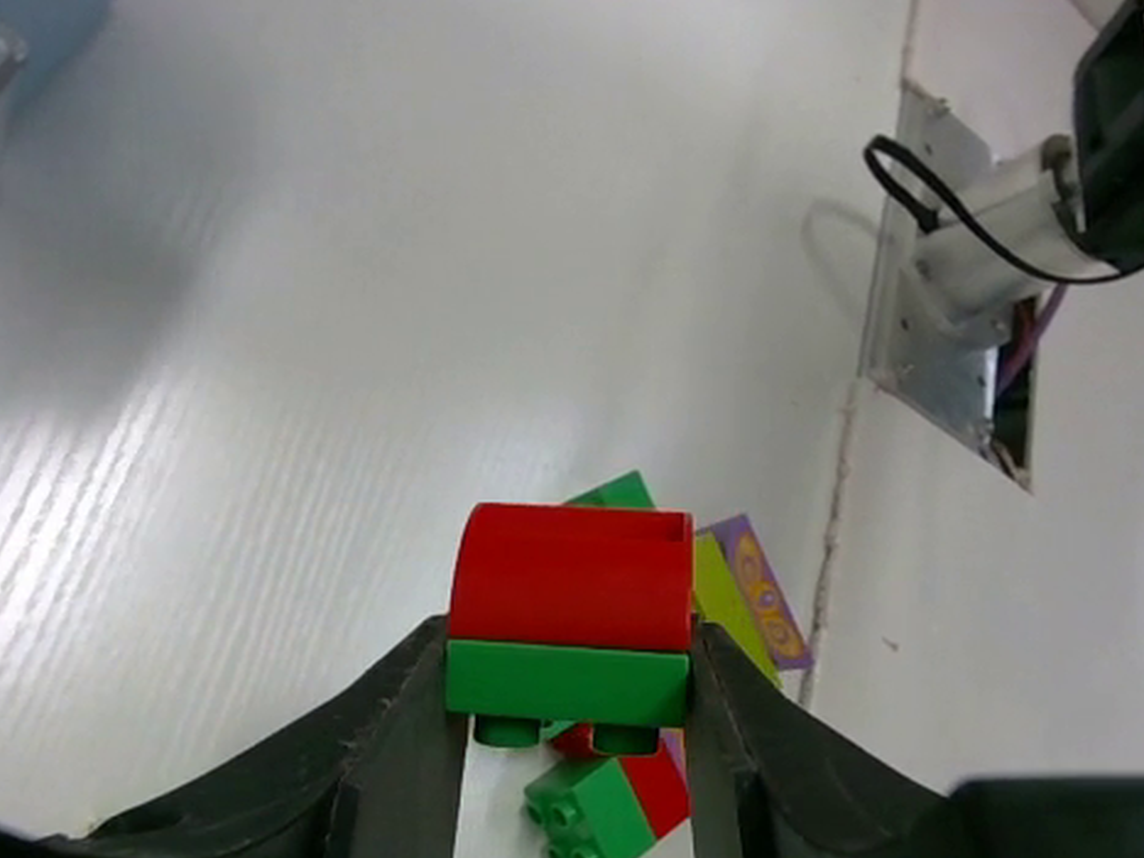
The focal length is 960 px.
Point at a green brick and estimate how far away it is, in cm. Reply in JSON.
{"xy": [584, 805], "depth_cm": 29.6}
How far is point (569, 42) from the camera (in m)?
0.40
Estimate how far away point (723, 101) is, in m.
0.45
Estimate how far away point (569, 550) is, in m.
0.13
